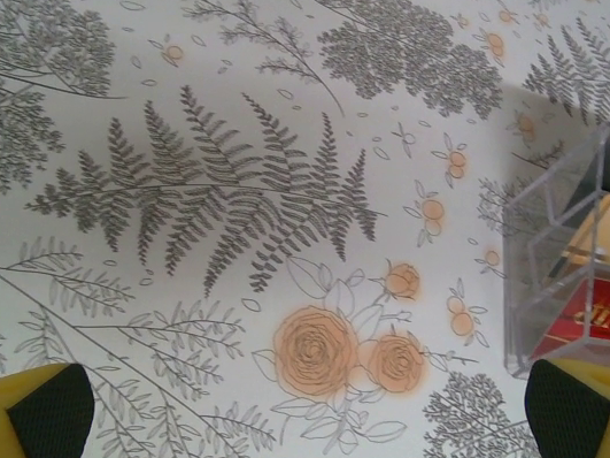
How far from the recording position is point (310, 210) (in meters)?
0.221

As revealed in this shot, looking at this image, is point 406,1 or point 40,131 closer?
point 40,131

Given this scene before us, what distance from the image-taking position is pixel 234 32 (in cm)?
23.3

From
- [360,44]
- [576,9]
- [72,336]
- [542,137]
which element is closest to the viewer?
[72,336]

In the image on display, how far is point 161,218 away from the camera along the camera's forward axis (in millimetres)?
199

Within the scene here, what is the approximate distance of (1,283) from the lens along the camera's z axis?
6.86 inches

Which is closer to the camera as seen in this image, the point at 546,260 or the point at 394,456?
the point at 394,456

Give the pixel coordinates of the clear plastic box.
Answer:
(572, 253)

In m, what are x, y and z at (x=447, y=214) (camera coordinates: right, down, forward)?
(0.078, -0.008, 0.245)

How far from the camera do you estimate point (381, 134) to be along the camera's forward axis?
0.245m

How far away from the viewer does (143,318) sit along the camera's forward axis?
0.187 metres

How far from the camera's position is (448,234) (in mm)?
242

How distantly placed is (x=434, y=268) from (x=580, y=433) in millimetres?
158

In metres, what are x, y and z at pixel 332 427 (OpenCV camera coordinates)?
(0.012, 0.088, 0.199)

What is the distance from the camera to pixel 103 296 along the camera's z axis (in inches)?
7.25

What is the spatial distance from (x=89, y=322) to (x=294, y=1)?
0.650ft

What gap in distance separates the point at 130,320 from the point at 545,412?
0.154 meters

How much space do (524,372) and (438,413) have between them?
0.054 metres
